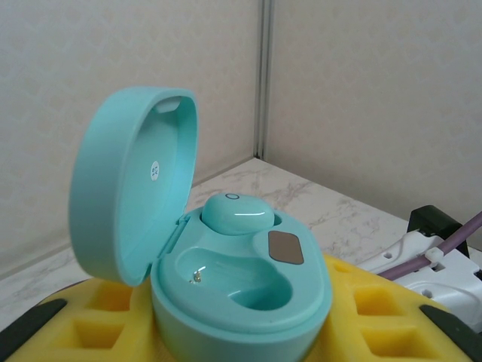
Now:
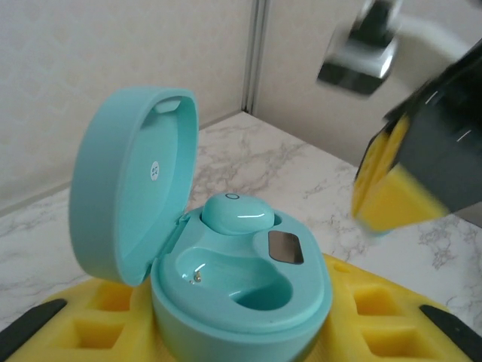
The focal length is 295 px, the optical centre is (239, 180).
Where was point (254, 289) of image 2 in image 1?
moved
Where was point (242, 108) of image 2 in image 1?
[254, 155]
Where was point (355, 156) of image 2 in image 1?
[355, 190]
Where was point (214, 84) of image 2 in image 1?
[228, 136]
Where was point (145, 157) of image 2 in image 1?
moved
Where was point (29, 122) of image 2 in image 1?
hidden
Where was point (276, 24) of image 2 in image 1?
[278, 84]
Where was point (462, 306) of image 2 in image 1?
hidden
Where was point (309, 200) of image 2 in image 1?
[313, 230]
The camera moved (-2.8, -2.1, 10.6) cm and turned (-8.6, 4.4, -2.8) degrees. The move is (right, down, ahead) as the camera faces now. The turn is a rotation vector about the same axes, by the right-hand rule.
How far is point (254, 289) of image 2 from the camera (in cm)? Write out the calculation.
Same point in image 1: it moved, so can't triangulate
Depth by eye ≈ 6.4 cm
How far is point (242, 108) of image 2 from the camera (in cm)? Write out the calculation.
Same point in image 1: (254, 155)
Lens distortion: small
With the camera's turn undone = (254, 155) rotated by (8.6, -4.4, 2.8) degrees = (234, 110)
Shift in x = 234 − 242 = -8 px, too small to triangulate
Depth by eye ≈ 95.0 cm
